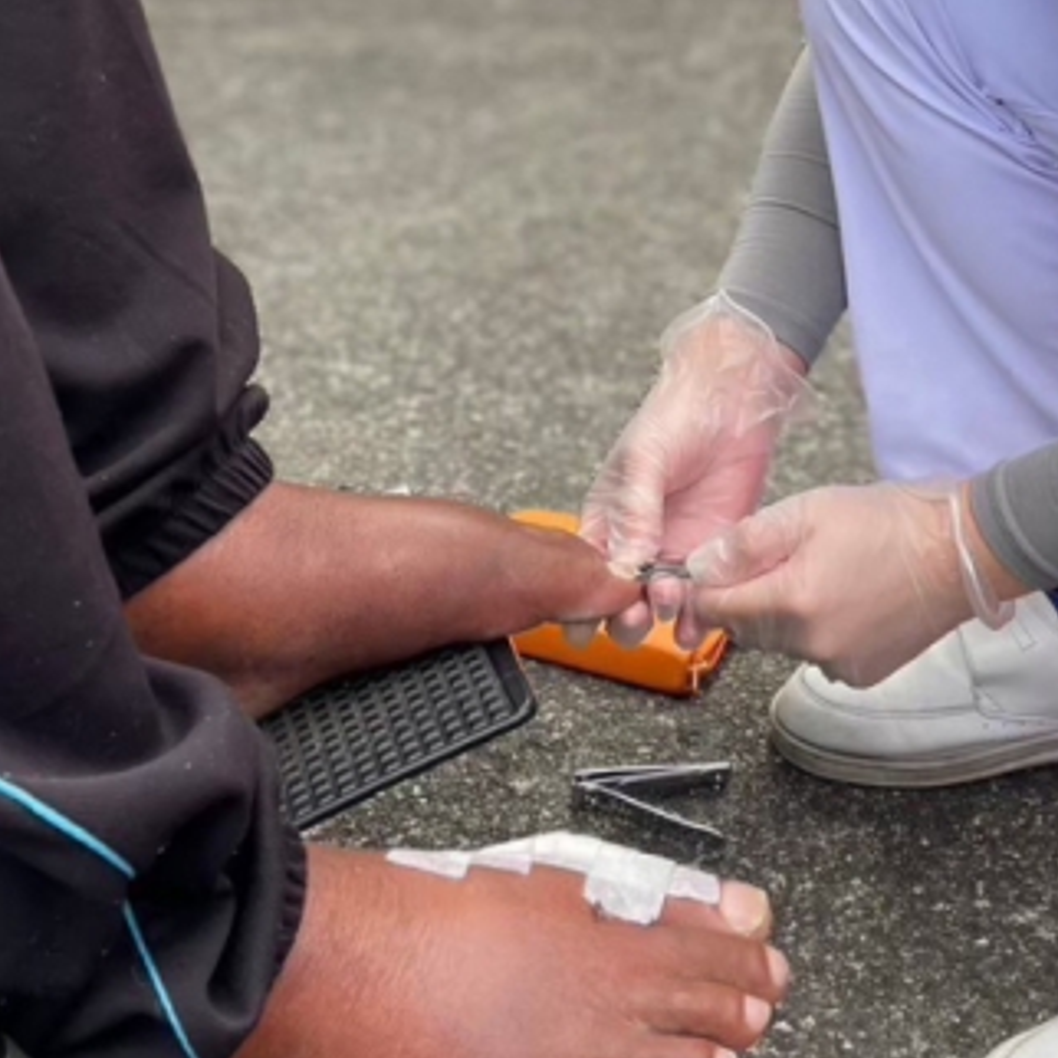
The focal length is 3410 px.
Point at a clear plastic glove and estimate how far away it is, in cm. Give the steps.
Pixel: (849, 576)
Endpoints: (688, 593), (1000, 566)
Apparent span = √((1000 − 688)² + (593 − 566)²) = 313 px
Actual span ≈ 13.0 cm
Distance from the camera = focal length × actual span ÷ apparent span = 3410 × 13.0 ÷ 313 = 141.6 cm
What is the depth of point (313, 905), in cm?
126.5
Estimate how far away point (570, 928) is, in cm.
132.3
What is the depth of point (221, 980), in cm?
120.7
